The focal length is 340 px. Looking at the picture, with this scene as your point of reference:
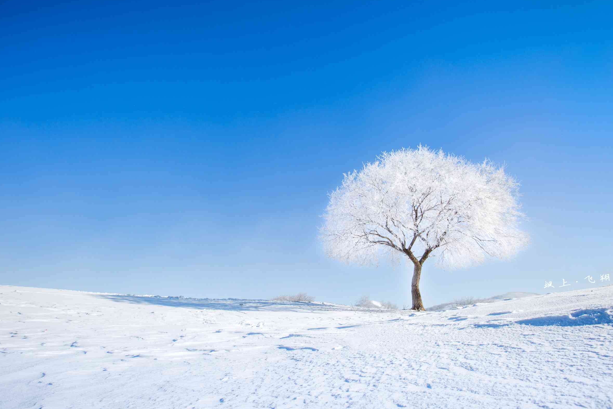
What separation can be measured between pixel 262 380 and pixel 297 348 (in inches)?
53.0

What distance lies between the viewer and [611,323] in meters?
3.44

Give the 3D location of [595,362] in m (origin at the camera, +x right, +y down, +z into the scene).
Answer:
(2.18, 1.19, 2.57)

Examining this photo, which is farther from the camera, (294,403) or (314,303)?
(314,303)

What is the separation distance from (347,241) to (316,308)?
14.6 feet

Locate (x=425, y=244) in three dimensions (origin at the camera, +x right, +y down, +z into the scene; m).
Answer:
(6.09, 2.06, 17.43)

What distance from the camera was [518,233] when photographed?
1750 centimetres

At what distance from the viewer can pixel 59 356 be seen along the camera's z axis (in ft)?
16.7

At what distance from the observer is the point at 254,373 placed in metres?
3.72

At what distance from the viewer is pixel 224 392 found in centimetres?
320

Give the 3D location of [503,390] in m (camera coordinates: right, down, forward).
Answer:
(1.38, 1.30, 2.39)

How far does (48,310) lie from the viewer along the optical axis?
9.04 metres

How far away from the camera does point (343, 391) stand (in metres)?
2.81

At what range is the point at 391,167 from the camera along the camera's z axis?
18202 mm

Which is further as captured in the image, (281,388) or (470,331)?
(470,331)

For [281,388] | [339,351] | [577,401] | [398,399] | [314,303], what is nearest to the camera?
[577,401]

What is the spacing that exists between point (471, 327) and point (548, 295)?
5.98m

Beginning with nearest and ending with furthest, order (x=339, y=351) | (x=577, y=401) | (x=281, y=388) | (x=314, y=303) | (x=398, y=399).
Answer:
(x=577, y=401) → (x=398, y=399) → (x=281, y=388) → (x=339, y=351) → (x=314, y=303)

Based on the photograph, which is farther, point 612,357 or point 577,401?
point 612,357

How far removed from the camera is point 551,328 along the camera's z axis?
3718mm

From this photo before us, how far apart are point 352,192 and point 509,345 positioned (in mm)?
15277

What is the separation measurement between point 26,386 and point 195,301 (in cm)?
1188

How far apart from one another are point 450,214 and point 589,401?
626 inches
